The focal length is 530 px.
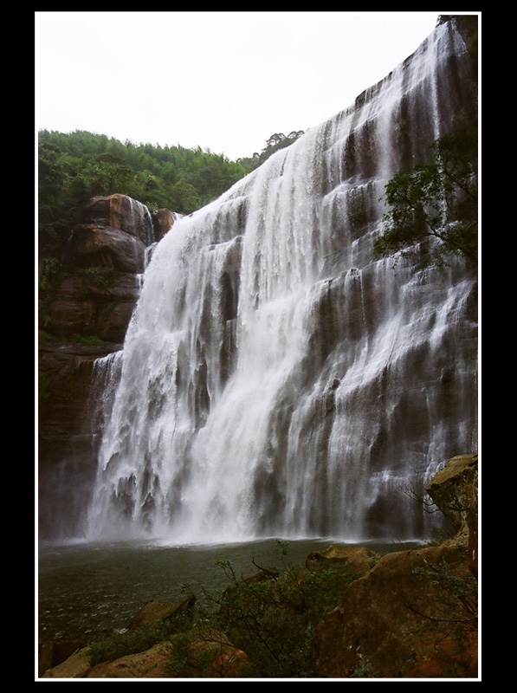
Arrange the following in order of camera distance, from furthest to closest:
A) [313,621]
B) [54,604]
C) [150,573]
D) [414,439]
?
[414,439]
[150,573]
[54,604]
[313,621]

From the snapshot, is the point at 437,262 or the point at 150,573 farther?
the point at 437,262

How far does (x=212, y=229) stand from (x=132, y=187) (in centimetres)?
1032

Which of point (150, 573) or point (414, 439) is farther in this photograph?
point (414, 439)

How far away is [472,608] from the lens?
3.85m

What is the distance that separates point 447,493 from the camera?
18.6 ft

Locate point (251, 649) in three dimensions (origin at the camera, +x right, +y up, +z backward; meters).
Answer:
(-0.06, -2.56, -4.52)

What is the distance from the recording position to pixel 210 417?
17375 millimetres

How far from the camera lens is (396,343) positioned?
41.4ft

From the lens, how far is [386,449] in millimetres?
11570

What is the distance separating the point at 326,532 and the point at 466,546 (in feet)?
26.5

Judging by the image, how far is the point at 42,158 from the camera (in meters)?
26.2

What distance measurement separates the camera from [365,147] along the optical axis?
17297 mm

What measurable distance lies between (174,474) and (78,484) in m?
5.41

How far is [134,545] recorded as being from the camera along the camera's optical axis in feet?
47.4

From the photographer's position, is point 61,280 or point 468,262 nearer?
point 468,262

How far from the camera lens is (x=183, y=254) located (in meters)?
23.1

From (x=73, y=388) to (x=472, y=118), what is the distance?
1692 cm

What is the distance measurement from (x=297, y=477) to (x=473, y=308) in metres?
5.72

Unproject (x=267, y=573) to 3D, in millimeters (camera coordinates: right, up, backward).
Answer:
(104, -2719, -6395)

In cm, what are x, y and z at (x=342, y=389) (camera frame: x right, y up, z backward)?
(206, -105, -1309)

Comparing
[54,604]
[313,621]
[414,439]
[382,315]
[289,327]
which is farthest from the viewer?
[289,327]

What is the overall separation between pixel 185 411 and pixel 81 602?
1110 centimetres
